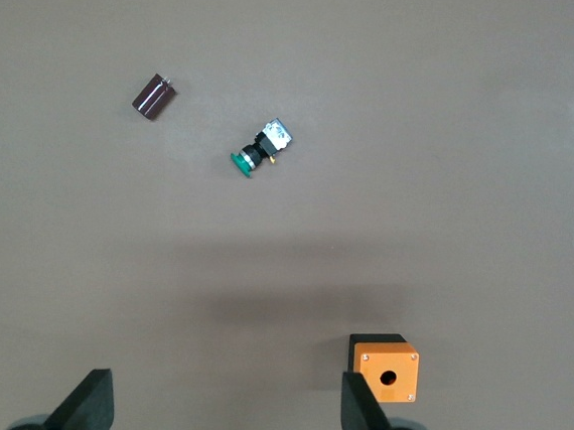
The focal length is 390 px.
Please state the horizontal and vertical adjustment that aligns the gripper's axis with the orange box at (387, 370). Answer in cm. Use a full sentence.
The sideways and vertical offset from the gripper's axis to the orange box at (387, 370) is 19 cm to the right and 15 cm down.

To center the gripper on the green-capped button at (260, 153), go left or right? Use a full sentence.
From the hand's current position, the green-capped button at (260, 153) is to the right.

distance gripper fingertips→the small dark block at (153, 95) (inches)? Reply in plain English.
Straight-line range from the fingertips to the small dark block at (153, 95): 17 in.

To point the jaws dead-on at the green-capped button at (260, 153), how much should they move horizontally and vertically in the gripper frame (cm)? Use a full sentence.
The in-plane displacement from the gripper axis to the green-capped button at (260, 153) amounts to 2 cm to the right and 13 cm up.

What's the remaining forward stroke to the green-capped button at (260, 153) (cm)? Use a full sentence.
The fingertips would come level with the green-capped button at (260, 153) after a forward move of 36 cm.

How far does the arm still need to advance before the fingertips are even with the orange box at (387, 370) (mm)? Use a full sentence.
The orange box at (387, 370) lies ahead of the gripper tips, along the gripper axis, by 332 mm.

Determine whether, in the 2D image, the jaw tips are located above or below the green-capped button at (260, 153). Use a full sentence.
In the 2D image, the jaw tips are below the green-capped button at (260, 153).

